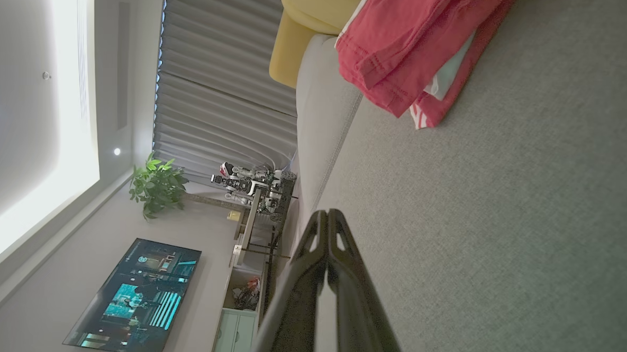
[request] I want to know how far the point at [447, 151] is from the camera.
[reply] 8.1in
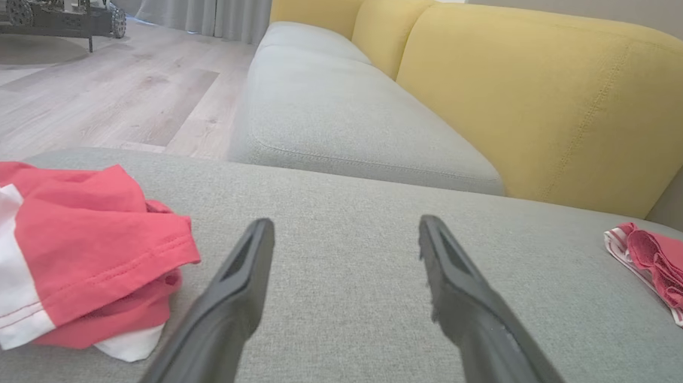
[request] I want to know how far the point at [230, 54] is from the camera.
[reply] 116.1in
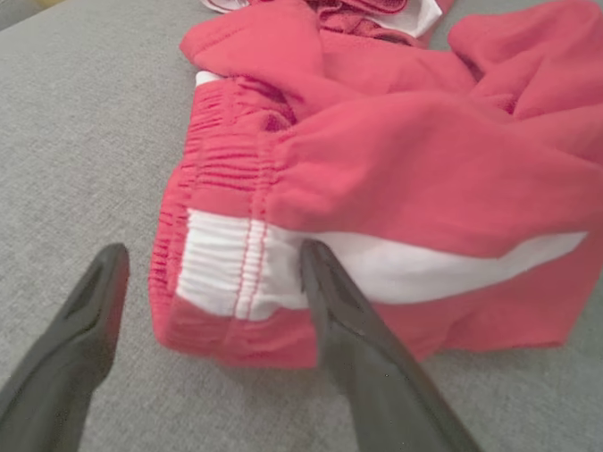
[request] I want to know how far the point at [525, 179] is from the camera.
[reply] 4.2in
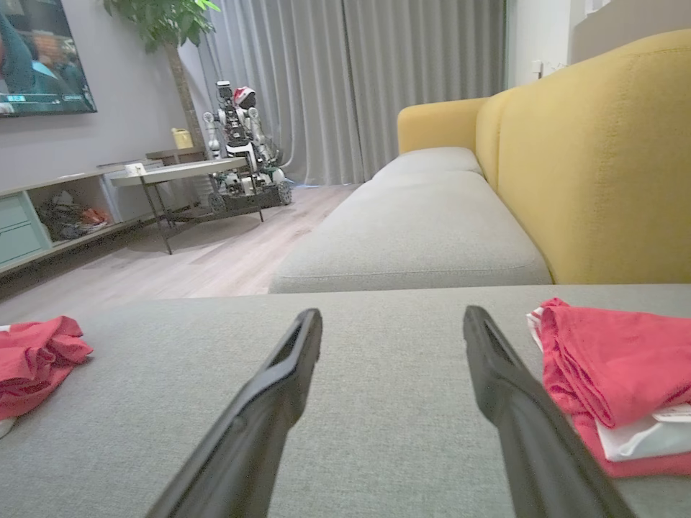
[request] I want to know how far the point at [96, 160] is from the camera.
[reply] 110.8in
